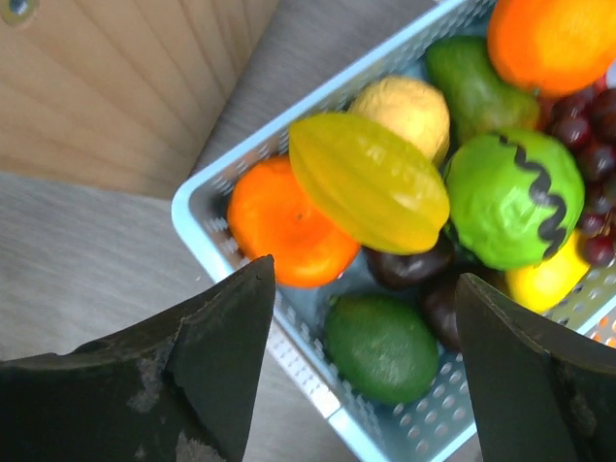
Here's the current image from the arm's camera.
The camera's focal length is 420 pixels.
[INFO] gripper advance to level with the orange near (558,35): 13.7 centimeters
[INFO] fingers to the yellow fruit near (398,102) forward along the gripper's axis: 13.2 centimeters
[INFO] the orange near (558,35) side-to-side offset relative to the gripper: right: 10.3 centimeters
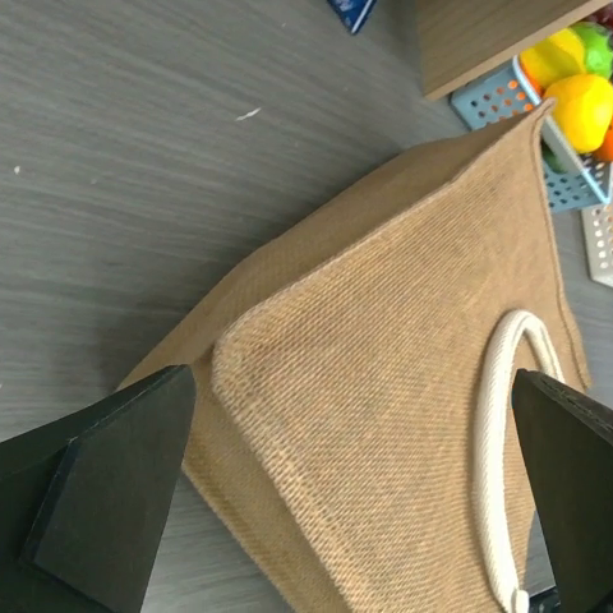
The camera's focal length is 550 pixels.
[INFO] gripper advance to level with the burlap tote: 5.8 centimeters
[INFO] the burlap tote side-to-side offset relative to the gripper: left: 0.9 centimeters
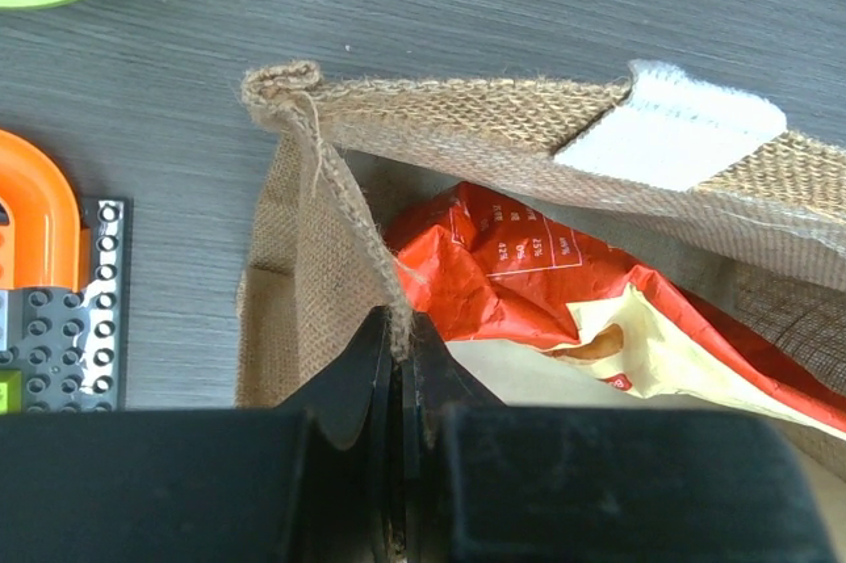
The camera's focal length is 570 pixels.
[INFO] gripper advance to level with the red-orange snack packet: 3.7 centimeters
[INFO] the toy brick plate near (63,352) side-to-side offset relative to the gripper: left: 18.3 centimeters
